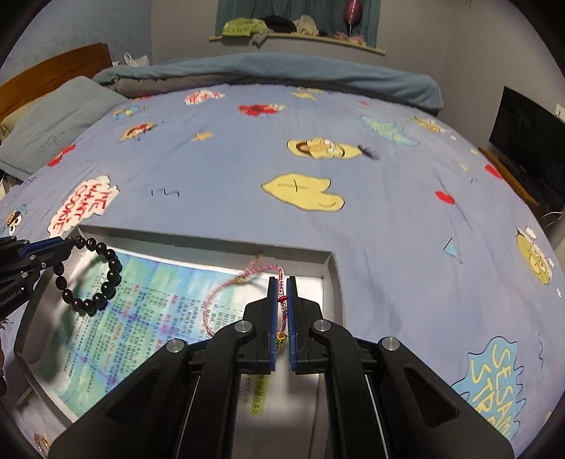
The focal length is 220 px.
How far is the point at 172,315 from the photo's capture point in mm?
151

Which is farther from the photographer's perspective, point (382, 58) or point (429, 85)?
point (382, 58)

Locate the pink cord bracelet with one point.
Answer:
(226, 296)

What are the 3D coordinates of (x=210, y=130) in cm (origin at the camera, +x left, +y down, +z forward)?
(14.8, -21.5, 41.4)

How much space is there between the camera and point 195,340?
139 millimetres

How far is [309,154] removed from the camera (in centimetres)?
33.2

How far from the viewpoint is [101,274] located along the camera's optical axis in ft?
0.560

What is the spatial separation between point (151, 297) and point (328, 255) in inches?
6.06

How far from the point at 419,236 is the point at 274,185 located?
18.6cm

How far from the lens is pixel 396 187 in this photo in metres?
0.277

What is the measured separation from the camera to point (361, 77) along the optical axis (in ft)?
2.316

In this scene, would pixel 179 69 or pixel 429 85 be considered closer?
pixel 429 85

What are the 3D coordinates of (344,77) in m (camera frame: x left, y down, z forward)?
(-0.275, -0.650, 0.719)

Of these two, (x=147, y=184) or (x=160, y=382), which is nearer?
(x=160, y=382)

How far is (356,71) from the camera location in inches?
27.91

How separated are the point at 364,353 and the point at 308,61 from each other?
1039 mm

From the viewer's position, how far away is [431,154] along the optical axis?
376 millimetres

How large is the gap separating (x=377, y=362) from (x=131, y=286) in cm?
20.4
